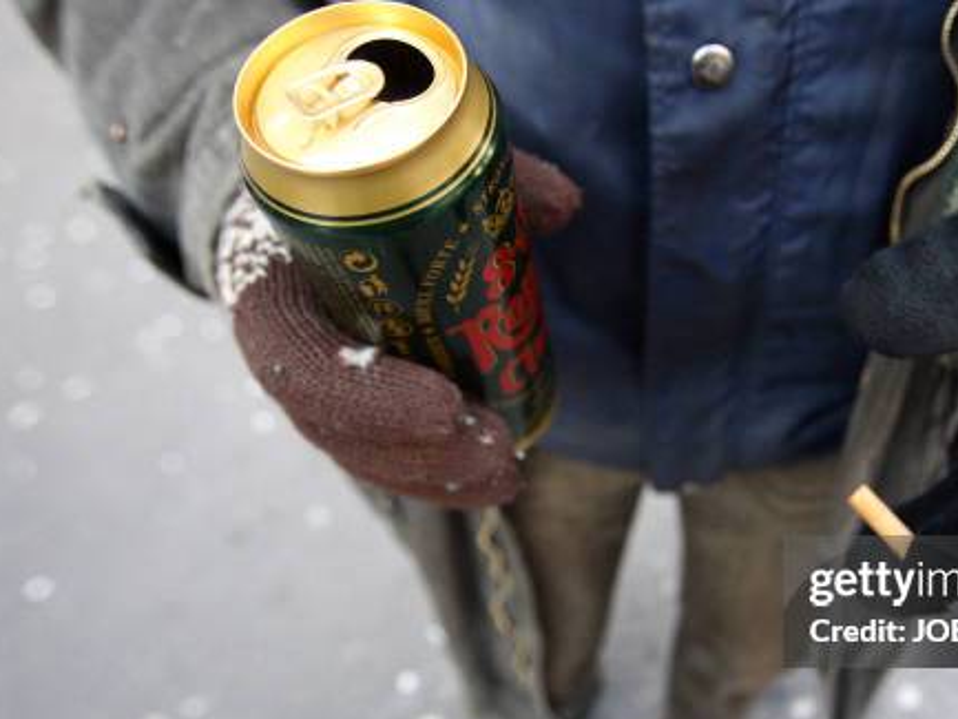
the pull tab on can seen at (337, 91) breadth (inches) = 0.6
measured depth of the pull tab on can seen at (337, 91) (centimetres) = 38.7
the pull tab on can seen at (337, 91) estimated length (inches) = 1.0
